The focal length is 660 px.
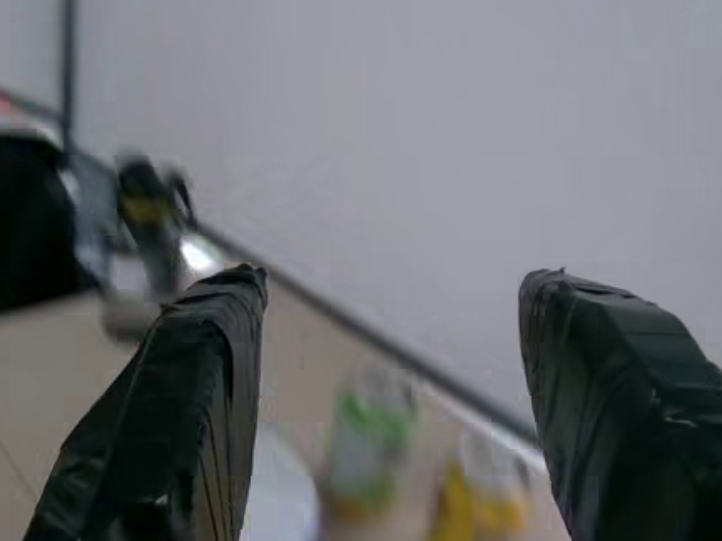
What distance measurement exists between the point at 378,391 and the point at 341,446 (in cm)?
4.9

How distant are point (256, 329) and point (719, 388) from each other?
0.059 metres

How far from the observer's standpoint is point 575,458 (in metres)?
0.080

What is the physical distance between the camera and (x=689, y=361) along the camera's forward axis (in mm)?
70

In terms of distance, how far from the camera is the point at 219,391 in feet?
0.224

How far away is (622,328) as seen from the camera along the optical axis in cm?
7.5

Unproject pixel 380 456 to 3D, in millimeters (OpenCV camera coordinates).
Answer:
(14, 137, 494)

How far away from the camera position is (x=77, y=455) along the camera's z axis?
6.0cm

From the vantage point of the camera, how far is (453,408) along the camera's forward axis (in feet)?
2.177

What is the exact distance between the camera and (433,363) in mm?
795

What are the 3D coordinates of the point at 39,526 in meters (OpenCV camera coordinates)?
(-0.028, 0.023, 0.057)

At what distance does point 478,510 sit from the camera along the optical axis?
0.437m

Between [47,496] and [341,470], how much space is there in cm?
46.0

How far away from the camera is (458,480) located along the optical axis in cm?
44.4

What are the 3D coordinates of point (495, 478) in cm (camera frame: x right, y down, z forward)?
(8.7, 13.4, 43.9)
